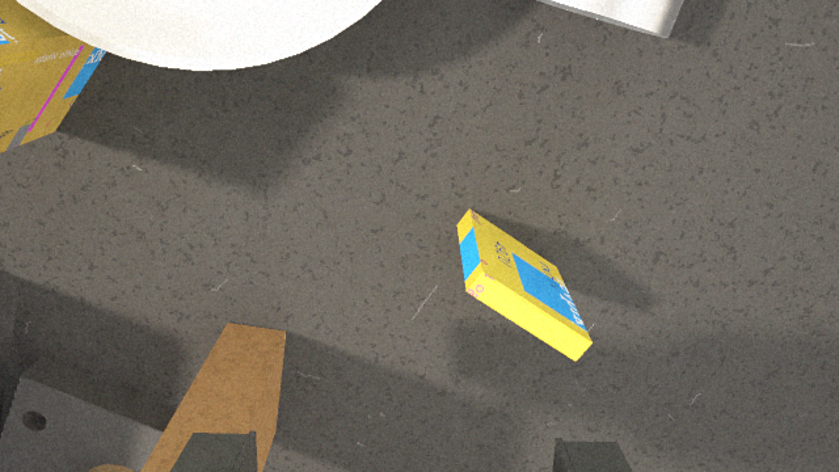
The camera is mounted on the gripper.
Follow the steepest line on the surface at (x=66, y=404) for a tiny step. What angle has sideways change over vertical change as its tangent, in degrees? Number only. 90
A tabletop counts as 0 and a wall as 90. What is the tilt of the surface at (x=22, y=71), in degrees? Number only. 90
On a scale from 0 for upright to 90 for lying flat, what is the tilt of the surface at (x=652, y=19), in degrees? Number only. 60
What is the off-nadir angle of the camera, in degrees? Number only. 21
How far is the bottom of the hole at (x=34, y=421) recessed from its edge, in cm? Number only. 0.8
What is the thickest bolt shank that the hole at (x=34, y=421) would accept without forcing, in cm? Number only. 1.0
